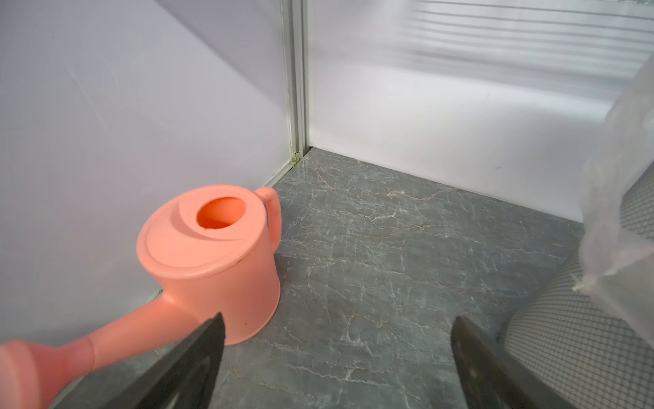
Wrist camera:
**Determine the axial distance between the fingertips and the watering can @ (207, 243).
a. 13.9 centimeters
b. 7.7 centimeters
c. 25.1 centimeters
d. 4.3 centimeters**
b. 7.7 centimeters

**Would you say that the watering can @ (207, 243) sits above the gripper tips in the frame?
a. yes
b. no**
a. yes

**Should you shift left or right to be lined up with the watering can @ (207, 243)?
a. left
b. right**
a. left

